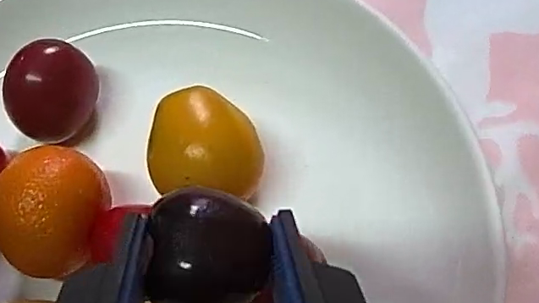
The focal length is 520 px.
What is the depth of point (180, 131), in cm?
16.4
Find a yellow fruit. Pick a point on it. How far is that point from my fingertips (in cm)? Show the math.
Where the fingertips would meet: pixel (215, 240), depth ≈ 12.9 cm
Yellow fruit: pixel (201, 140), depth ≈ 16.1 cm
Forward = object depth - fingertip depth = 16.1 - 12.9 = 3.2 cm
Right of the fingertips ≈ -0.4 cm
Down from the fingertips ≈ -2.3 cm
Straight-line distance = sqrt(forward^2 + right^2 + down^2) = sqrt(3.2^2 + (-0.4)^2 + (-2.3)^2) = 4.0 cm
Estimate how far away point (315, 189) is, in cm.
17.9
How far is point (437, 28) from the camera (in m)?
0.210
